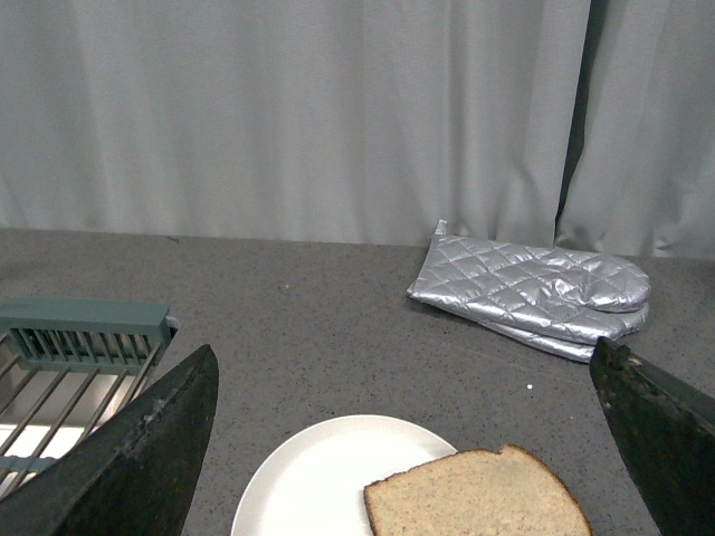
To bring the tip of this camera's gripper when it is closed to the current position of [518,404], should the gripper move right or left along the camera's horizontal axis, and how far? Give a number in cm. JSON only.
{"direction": "right", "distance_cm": 14.3}

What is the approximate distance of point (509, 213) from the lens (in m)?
0.619

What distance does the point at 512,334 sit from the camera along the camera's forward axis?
48.8cm

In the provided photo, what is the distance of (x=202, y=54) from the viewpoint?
53.1cm

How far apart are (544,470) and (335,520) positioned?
15.8 cm

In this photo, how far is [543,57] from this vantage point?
1.628ft

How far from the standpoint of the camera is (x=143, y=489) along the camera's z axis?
7.0 cm

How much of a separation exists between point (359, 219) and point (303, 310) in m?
0.178

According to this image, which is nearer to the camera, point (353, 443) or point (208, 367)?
point (208, 367)

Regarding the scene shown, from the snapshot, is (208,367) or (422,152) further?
(422,152)

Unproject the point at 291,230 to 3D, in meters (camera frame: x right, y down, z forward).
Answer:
(-0.097, -0.064, 0.656)

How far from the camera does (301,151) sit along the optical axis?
0.589m

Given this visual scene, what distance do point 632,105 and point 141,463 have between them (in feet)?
2.028

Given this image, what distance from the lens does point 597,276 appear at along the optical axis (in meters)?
0.533

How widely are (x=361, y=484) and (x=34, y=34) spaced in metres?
0.626

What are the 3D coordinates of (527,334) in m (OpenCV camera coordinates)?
(0.185, 0.065, 0.482)

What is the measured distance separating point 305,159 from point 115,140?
258 mm

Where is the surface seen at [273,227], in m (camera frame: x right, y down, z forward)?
(-0.123, -0.069, 0.654)

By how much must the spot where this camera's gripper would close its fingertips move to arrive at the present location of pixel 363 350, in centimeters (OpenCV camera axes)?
(-0.3, 6.2, 37.3)

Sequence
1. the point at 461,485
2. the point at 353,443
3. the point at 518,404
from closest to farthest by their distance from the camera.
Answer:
the point at 461,485
the point at 353,443
the point at 518,404

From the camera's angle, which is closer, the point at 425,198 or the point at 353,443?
the point at 353,443

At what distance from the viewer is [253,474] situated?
0.358 metres

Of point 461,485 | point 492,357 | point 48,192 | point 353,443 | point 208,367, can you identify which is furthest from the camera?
point 48,192

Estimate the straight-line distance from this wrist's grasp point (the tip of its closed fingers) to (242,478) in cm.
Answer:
30.7

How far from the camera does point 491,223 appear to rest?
0.641m

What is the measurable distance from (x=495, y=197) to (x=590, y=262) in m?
0.150

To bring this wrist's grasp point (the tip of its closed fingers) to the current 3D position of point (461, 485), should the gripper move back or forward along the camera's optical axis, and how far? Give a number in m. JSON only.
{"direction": "forward", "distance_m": 0.222}
